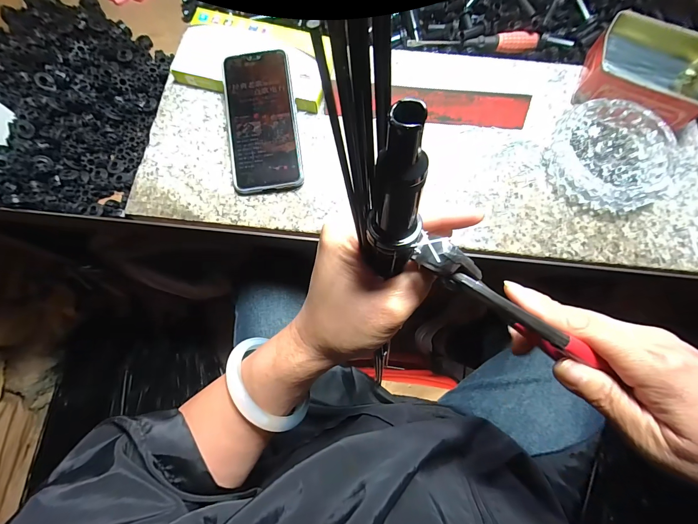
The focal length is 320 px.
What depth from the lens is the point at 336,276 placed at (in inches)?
6.61

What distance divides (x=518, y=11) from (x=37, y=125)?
0.594 m

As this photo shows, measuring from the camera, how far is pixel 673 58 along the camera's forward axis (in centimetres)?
36.8

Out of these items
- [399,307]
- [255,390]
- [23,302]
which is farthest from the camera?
[23,302]

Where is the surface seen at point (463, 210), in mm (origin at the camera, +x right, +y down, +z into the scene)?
(123, -56, 344)

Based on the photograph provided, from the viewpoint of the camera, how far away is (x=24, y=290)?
2.760ft

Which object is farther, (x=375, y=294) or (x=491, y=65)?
(x=491, y=65)

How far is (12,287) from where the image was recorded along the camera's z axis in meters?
0.815

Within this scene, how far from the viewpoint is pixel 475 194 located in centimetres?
35.1

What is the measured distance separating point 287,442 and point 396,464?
0.232m

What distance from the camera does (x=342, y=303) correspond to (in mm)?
167

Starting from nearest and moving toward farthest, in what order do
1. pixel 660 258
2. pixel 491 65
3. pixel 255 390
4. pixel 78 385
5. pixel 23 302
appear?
pixel 255 390
pixel 660 258
pixel 491 65
pixel 23 302
pixel 78 385

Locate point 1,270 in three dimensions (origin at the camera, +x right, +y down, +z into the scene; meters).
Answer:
(-0.848, 0.022, 0.776)

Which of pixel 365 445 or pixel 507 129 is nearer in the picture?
pixel 365 445

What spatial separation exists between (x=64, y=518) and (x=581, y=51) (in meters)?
0.647

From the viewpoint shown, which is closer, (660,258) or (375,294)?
(375,294)

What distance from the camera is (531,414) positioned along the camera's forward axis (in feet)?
1.364

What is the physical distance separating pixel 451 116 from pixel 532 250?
0.177 meters

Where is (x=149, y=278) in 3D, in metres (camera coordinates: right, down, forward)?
(-0.442, 0.037, 0.703)

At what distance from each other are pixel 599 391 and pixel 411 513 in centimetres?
13.7

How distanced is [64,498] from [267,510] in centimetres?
14.1

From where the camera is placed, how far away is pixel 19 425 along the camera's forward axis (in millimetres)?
923

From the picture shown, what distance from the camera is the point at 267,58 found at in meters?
0.358
